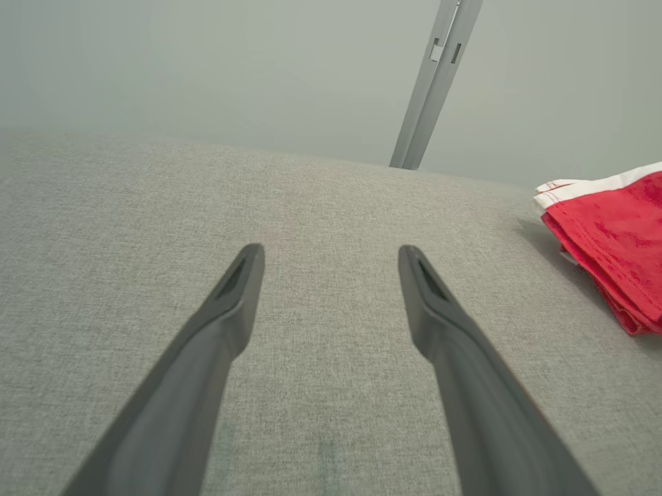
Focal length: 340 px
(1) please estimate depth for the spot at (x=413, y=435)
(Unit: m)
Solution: I'd estimate 0.170m.
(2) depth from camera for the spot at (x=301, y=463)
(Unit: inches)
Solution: The camera is 6.0in from the spot at (x=301, y=463).
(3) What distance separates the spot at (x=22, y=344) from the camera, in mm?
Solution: I'd estimate 160mm.
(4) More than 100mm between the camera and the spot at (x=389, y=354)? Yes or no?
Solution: Yes
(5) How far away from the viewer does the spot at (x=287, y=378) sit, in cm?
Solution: I'd estimate 17.8cm.
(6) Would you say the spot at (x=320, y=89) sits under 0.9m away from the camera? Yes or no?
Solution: Yes
